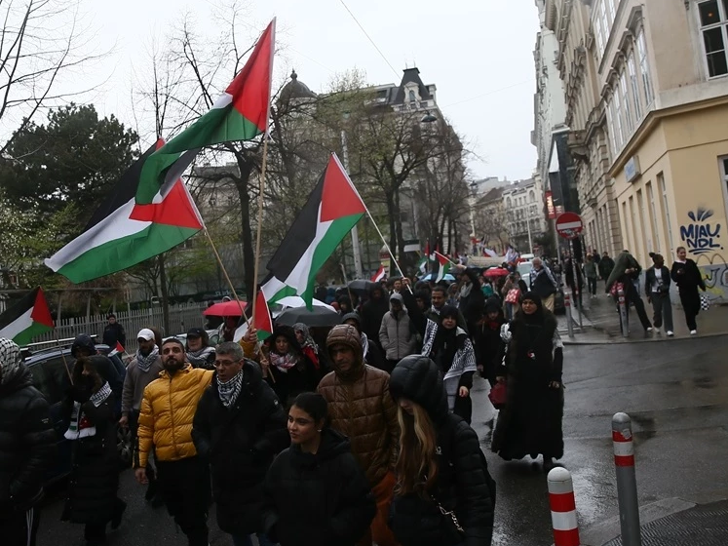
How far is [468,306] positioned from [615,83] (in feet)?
70.0

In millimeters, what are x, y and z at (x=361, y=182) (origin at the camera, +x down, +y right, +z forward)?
(-4795, -171, 41898)

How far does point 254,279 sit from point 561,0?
44981mm

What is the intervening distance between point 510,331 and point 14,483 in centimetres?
501

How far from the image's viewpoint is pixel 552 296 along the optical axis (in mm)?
8511

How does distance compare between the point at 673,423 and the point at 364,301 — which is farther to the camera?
the point at 364,301

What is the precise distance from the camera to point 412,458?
12.0 ft

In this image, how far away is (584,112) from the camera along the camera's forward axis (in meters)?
45.3

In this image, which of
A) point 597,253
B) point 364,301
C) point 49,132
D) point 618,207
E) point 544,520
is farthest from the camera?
point 597,253

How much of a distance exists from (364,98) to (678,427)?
33.6 metres

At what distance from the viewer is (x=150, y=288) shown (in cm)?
4761

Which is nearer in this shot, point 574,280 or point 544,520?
point 544,520

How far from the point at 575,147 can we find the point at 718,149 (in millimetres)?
25480

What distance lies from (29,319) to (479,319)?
6.05 meters

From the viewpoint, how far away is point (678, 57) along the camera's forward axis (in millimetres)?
21438

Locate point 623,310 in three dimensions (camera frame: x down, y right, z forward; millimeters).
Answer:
(868, 6110, 19133)

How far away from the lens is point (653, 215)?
2607cm

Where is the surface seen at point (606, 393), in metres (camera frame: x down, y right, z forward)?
(1.76, 3.55, 11.95)

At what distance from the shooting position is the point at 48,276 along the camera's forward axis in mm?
35159

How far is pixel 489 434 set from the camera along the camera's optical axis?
400 inches

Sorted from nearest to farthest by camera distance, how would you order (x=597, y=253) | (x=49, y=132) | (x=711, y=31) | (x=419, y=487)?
1. (x=419, y=487)
2. (x=711, y=31)
3. (x=49, y=132)
4. (x=597, y=253)

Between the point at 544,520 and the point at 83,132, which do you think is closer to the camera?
the point at 544,520

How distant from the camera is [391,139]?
1576 inches
